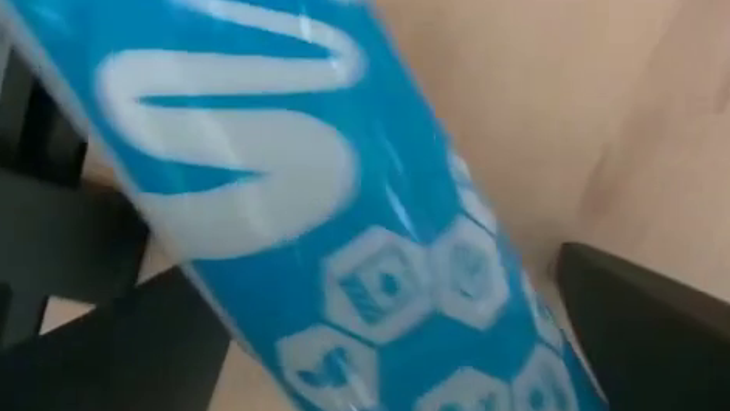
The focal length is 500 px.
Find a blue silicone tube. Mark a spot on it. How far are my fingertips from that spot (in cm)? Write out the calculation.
Where the fingertips would meet: at (406, 262), depth ≈ 10.9 cm
Blue silicone tube: at (180, 0), depth ≈ 6.4 cm
Forward = object depth − fingertip depth = 6.4 − 10.9 = -4.5 cm
Right of the fingertips ≈ -3.3 cm
Down from the fingertips ≈ -4.1 cm
Total distance = √(forward² + right² + down²) = √((-4.5)² + (-3.3)² + (-4.1)²) = 6.9 cm
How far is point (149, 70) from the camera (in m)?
0.06
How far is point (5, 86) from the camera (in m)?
0.11
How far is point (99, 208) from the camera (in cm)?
10.9
